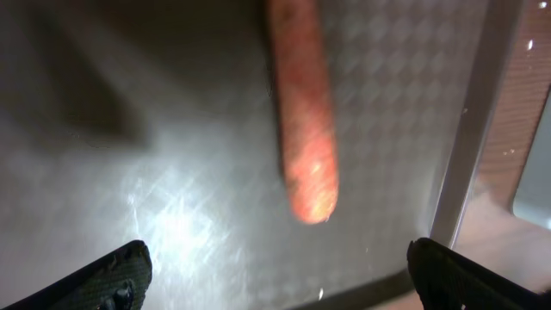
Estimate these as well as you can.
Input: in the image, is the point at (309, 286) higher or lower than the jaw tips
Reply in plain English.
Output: In the image, the point at (309, 286) appears lower than the jaw tips.
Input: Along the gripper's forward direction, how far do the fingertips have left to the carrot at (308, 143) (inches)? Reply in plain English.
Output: The forward distance from the fingertips along the gripper's axis to the carrot at (308, 143) is 2.1 inches.
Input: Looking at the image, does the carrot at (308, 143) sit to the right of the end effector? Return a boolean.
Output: True
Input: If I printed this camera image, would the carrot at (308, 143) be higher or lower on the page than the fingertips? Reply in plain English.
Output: In the camera image, the carrot at (308, 143) appears higher than the fingertips.
